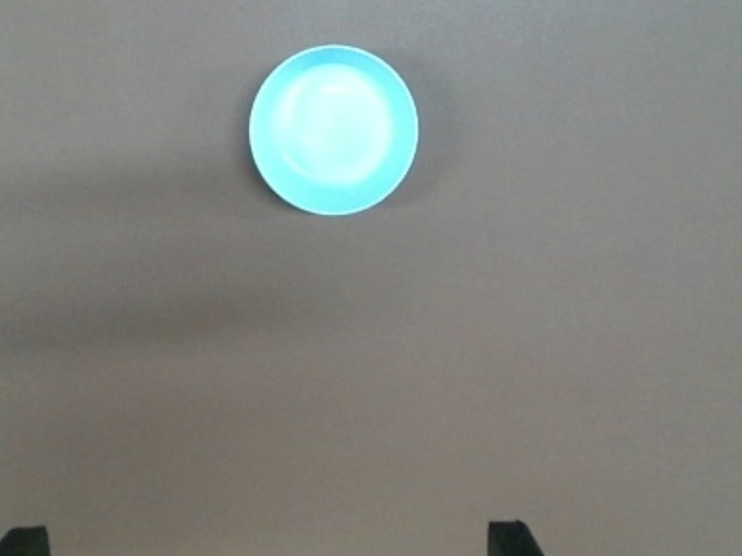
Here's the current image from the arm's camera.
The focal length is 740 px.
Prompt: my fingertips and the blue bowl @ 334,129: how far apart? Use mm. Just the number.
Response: 437

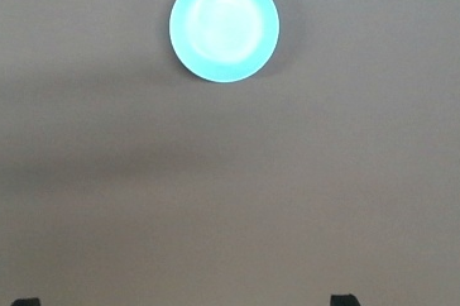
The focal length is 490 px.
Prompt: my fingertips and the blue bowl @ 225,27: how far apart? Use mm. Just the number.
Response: 449

